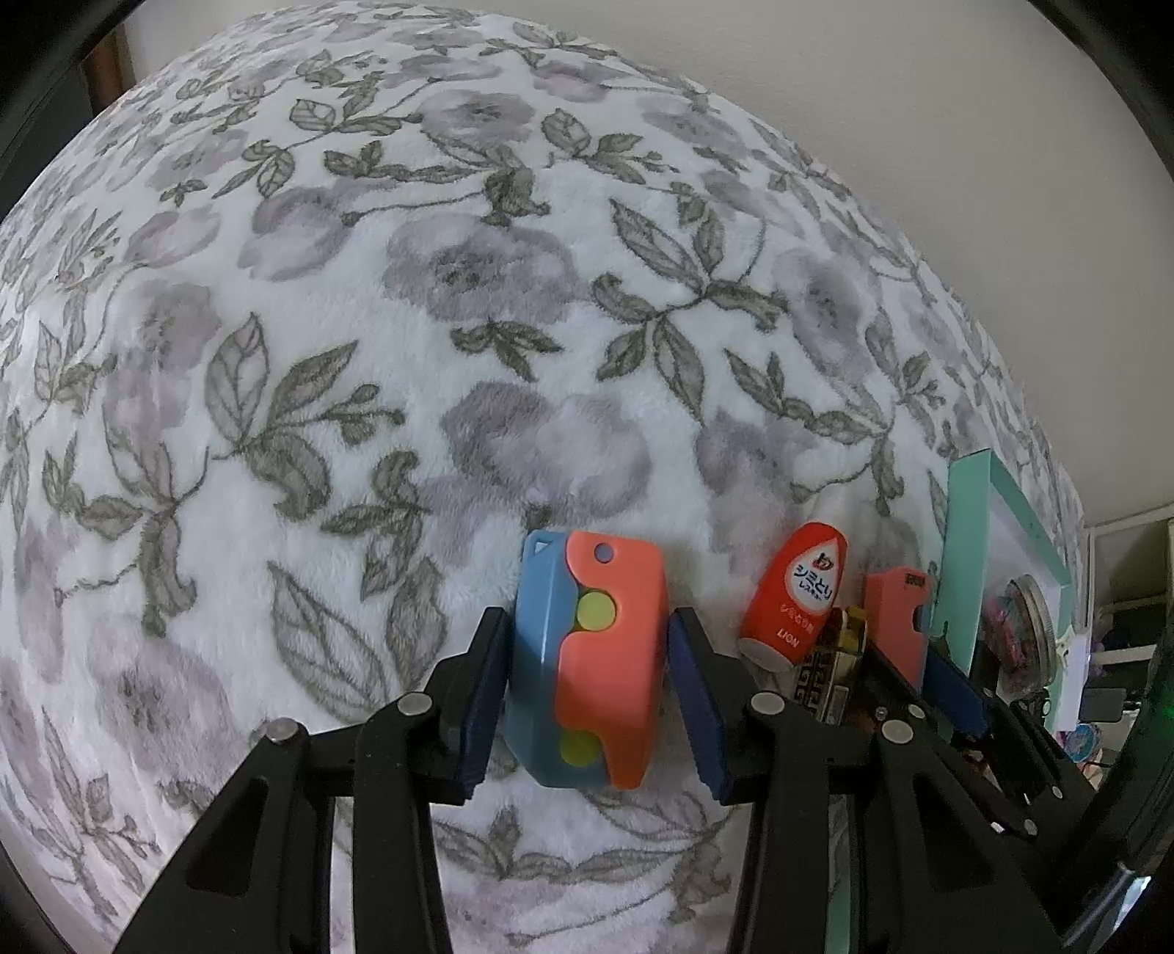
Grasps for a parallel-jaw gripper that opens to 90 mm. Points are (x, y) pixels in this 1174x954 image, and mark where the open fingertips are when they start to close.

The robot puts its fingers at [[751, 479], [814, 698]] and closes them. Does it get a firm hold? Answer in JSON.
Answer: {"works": false, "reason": "blocked"}

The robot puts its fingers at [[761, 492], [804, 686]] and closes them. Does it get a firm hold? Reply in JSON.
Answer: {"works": false, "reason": "blocked"}

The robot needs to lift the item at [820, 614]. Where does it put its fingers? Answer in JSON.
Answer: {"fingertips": [[736, 687], [825, 515]]}

